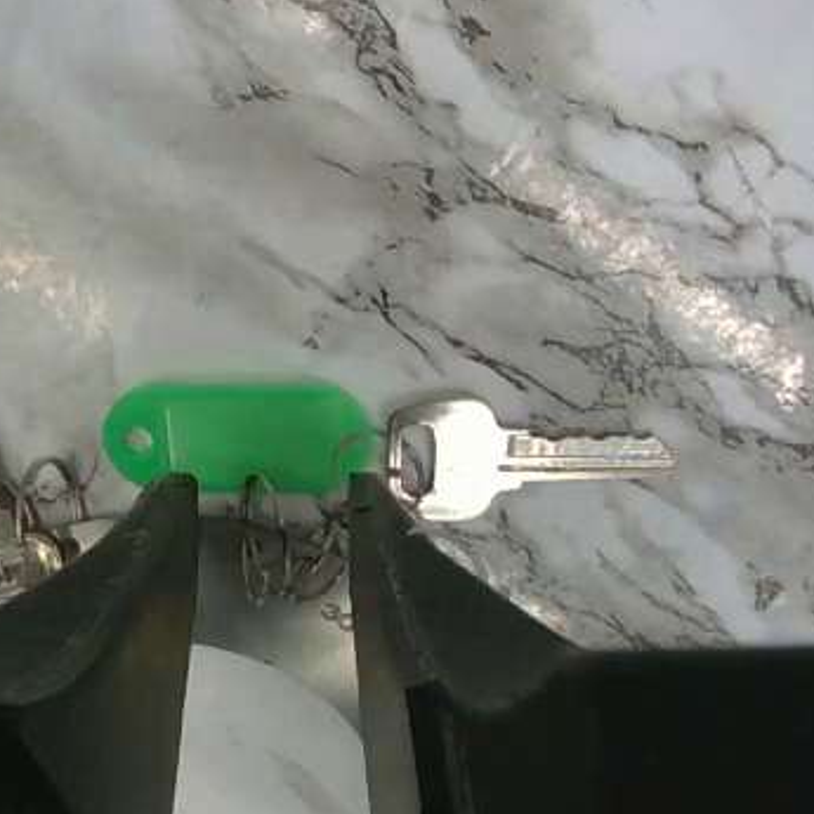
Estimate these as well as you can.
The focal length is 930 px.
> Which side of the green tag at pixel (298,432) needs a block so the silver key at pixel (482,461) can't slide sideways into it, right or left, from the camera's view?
right
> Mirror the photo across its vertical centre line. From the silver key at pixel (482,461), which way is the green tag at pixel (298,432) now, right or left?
right
